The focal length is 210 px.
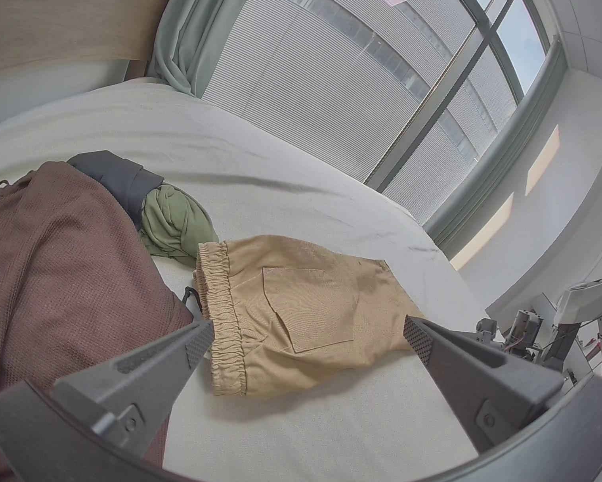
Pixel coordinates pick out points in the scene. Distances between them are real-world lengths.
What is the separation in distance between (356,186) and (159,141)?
3.324 ft

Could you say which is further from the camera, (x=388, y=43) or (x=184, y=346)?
(x=388, y=43)

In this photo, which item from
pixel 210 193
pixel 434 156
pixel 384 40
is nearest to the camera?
pixel 210 193

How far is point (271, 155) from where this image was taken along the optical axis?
72.0cm

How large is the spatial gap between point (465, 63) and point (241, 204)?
1.729 meters

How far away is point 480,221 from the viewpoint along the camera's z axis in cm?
158.6

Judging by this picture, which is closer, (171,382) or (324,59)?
(171,382)

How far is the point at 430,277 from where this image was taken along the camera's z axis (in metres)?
0.703

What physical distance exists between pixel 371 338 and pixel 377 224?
589mm

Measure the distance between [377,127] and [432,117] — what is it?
0.398 m

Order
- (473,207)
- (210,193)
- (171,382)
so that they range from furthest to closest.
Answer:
(473,207), (210,193), (171,382)

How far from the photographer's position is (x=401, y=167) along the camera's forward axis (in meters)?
1.337

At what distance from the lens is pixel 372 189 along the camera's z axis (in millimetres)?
1360

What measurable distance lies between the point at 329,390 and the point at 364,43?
1.495 metres

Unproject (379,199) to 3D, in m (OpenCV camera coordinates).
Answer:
(0.495, -0.257, 1.223)

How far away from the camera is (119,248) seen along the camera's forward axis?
0.171 m

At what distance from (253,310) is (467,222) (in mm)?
2277

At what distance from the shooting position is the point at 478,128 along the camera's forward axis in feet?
3.924

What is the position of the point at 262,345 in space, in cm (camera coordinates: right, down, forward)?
(-3.6, 9.9, 18.4)

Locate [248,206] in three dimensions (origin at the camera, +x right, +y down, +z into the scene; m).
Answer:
(-0.109, -0.070, 0.415)

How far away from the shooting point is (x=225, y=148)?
547 mm

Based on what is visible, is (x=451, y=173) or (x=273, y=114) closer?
(x=273, y=114)

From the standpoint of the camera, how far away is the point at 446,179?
4.888ft
